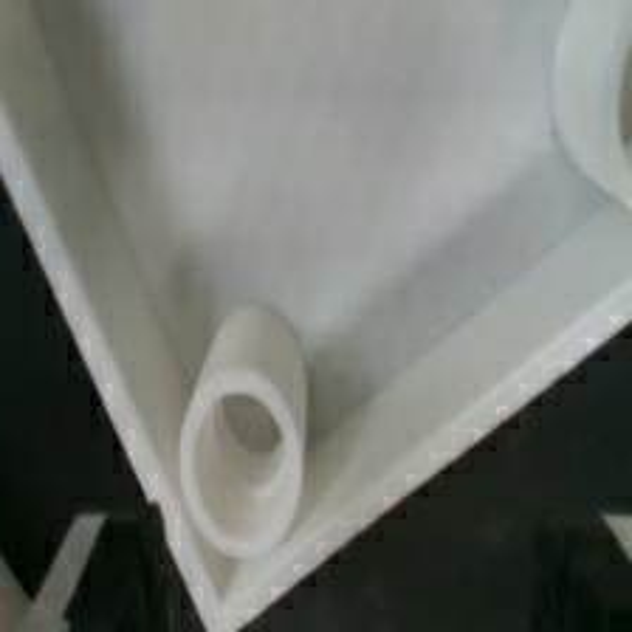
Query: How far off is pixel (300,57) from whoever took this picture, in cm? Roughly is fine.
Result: 13 cm
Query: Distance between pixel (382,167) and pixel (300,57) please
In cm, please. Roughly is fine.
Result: 3 cm
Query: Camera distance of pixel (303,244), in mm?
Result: 138 mm
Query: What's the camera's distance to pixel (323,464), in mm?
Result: 145 mm
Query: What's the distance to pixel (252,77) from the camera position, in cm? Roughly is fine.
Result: 13 cm
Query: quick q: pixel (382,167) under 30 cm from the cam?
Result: yes
